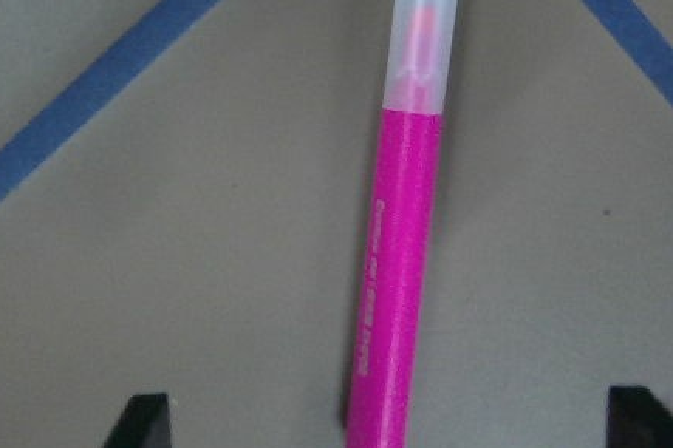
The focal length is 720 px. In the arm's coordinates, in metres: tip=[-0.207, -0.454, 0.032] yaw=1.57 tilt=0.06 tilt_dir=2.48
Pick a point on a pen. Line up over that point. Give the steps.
Pen: at (398, 305)
Spot straight below the gripper: (373, 365)
Error right in the picture: about 0.006 m
Error up in the picture: about 0.016 m
Picture right, in the arm's axes = (cos(yaw), sin(yaw)) = (cos(1.57), sin(1.57)) = (0.001, 1.000)
Picture up, in the arm's axes = (-sin(yaw), cos(yaw)) = (-1.000, 0.001)
Move = error right * picture right + error up * picture up = 0.006 * (0.001, 1.000) + 0.016 * (-1.000, 0.001) = (-0.016, 0.006) m
Target = tip + move = (-0.207, -0.454) + (-0.016, 0.006) = (-0.223, -0.448) m
Distance to move = sqrt((-0.016)^2 + 0.006^2) = 0.017 m
Lined up already (within 0.02 m)? 0.017 < 0.02, so yes
